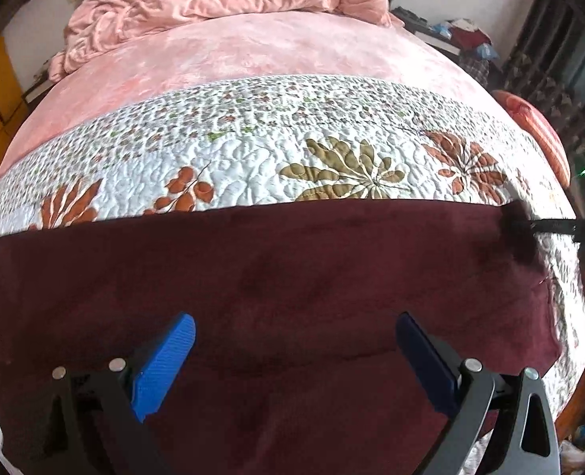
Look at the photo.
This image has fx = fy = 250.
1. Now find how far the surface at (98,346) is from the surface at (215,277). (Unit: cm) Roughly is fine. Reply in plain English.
Looks like 12 cm.
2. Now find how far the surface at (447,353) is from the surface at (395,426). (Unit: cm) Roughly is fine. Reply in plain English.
Looks like 14 cm.
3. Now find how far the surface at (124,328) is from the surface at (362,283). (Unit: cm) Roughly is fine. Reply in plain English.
Looks like 20 cm.
